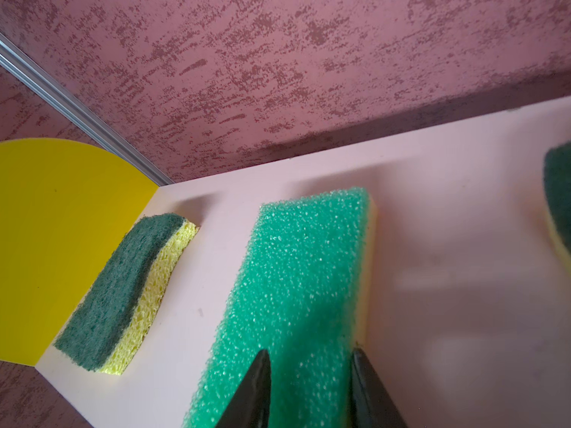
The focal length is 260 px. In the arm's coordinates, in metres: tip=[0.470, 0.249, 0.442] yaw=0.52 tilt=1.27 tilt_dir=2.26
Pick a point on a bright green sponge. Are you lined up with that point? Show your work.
Bright green sponge: pixel (297, 300)
Going straight down, the gripper lands at: (303, 367)
Offset right in the image ~ -0.002 m
Offset up in the image ~ 0.025 m
Image right, in the arm's axes = (cos(yaw), sin(yaw)) = (cos(0.52), sin(0.52)) = (0.868, 0.497)
Image up, in the arm's axes = (-sin(yaw), cos(yaw)) = (-0.497, 0.868)
Move = offset right * image right + offset up * image up = -0.002 * (0.868, 0.497) + 0.025 * (-0.497, 0.868) = (-0.014, 0.021) m
New position = tip + move = (0.470, 0.249) + (-0.014, 0.021) = (0.456, 0.270) m
Distance to move = sqrt((-0.014)**2 + 0.021**2) = 0.025 m
Lined up (within 0.02 m)? 0.025 >= 0.02, so no
